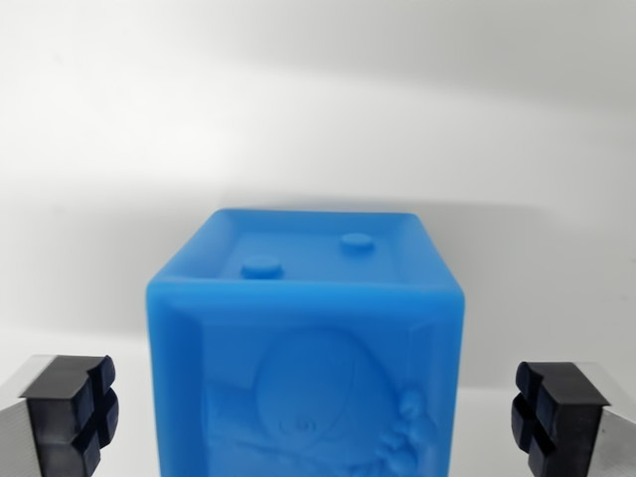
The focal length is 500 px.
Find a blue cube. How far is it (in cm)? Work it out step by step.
Pixel: (305, 328)
Edge pixels: (151, 343), (459, 343)
Size in pixels = 459 − 151 = 308 px
True size ≈ 5.4 cm
Depth = focal length × true size / size in pixels = 500 × 5.4 / 308 = 8.8 cm
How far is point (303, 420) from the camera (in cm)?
9.3
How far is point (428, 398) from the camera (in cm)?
9.2
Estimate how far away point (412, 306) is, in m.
0.087
